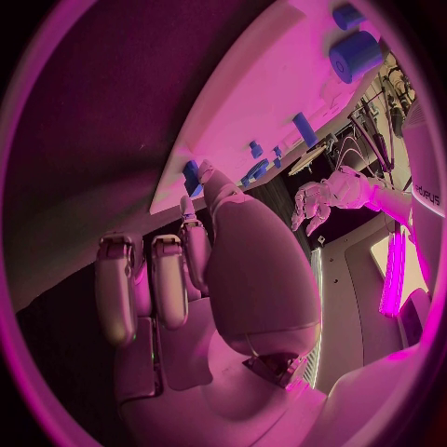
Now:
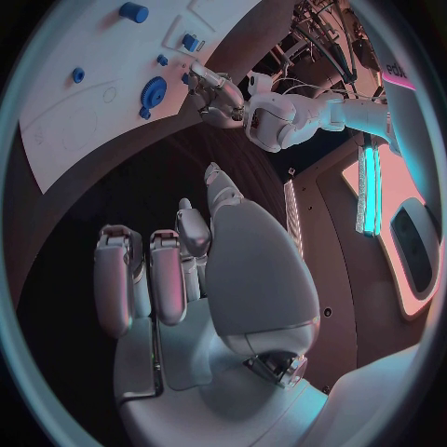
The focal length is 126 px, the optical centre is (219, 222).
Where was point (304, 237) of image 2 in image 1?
[326, 310]
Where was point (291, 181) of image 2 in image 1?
[319, 249]
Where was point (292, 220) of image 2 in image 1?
[316, 290]
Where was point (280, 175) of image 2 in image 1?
[310, 242]
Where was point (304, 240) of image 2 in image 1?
[325, 312]
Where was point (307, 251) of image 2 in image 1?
[327, 325]
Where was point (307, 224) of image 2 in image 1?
[331, 297]
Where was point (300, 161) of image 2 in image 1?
[331, 231]
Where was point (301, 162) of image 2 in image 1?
[332, 232]
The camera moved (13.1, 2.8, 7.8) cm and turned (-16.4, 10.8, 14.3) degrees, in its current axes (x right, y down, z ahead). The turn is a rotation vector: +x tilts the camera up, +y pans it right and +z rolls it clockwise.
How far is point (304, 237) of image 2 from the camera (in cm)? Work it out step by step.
Match in image 1: (326, 310)
Lens distortion: too large to triangulate
Estimated depth ≈ 162.4 cm
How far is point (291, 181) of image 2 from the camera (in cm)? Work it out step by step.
Match in image 1: (319, 249)
Lens distortion: too large to triangulate
Estimated depth ≈ 270.0 cm
